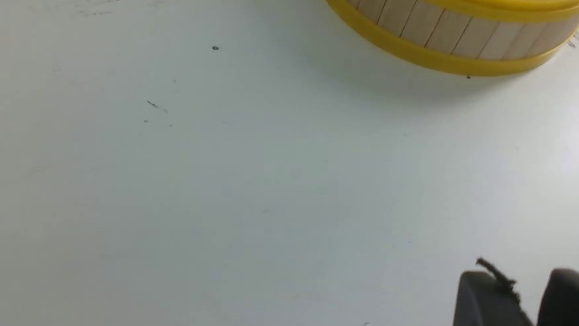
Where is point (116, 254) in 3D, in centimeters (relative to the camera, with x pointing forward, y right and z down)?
(30.6, -8.8, 4.7)

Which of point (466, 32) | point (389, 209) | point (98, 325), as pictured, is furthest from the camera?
point (466, 32)

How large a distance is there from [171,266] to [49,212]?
0.070 metres

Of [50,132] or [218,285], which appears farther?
[50,132]

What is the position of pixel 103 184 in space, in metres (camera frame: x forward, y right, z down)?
(0.327, -0.101, 0.012)

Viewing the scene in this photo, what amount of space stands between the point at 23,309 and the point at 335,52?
0.251 meters

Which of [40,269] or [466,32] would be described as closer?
[40,269]

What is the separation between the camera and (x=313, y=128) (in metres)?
0.373

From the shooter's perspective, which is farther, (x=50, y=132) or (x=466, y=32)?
(x=466, y=32)

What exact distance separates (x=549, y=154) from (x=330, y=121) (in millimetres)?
149

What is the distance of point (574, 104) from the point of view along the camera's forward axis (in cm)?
42.9

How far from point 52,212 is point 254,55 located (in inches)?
6.41

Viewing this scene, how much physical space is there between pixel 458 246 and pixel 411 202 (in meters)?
0.037

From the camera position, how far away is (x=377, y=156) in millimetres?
371

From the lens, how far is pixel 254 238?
0.325 m

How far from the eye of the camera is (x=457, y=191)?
0.367m

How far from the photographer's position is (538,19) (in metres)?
0.381

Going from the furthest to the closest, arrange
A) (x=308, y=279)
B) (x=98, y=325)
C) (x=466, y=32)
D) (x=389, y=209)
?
(x=466, y=32) > (x=389, y=209) > (x=308, y=279) > (x=98, y=325)

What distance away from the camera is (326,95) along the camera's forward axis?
0.390m

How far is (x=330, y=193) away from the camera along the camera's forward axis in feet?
1.148

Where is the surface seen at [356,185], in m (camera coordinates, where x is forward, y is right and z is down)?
(0.357, 0.040, 0.013)

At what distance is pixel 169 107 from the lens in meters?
0.363

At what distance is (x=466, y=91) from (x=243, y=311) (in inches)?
8.77
